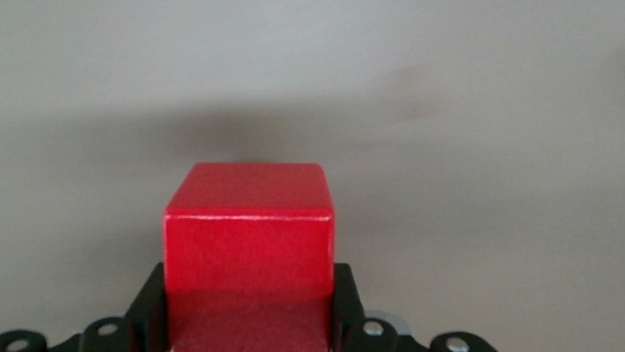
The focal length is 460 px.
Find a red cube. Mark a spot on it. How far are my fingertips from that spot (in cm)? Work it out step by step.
Where the fingertips would meet: at (251, 287), depth ~ 16.4 cm
Red cube: at (249, 228), depth ~ 13.5 cm
Ahead = object depth - fingertip depth = 13.5 - 16.4 = -2.9 cm
Right of the fingertips ~ 0.1 cm
Down from the fingertips ~ -2.9 cm
Straight-line distance = sqrt(ahead**2 + right**2 + down**2) = sqrt((-2.9)**2 + 0.1**2 + (-2.9)**2) = 4.1 cm
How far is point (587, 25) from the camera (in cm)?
24.7
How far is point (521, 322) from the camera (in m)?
0.260
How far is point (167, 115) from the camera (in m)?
0.235
